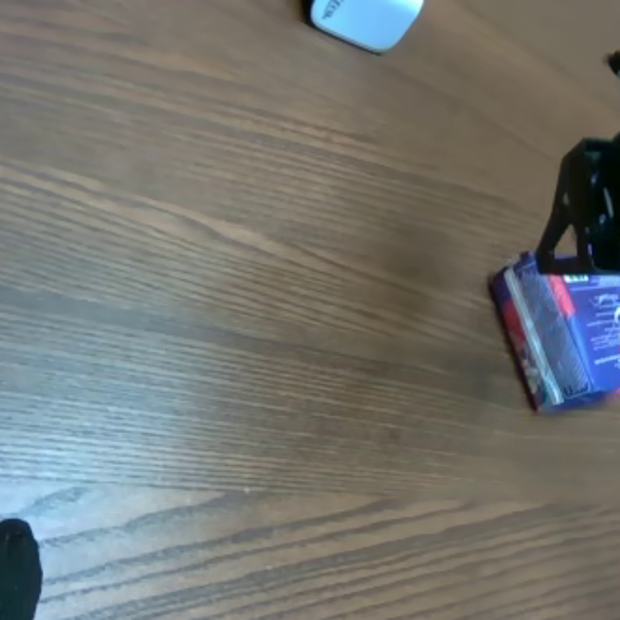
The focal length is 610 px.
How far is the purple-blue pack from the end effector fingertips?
about 396 millimeters

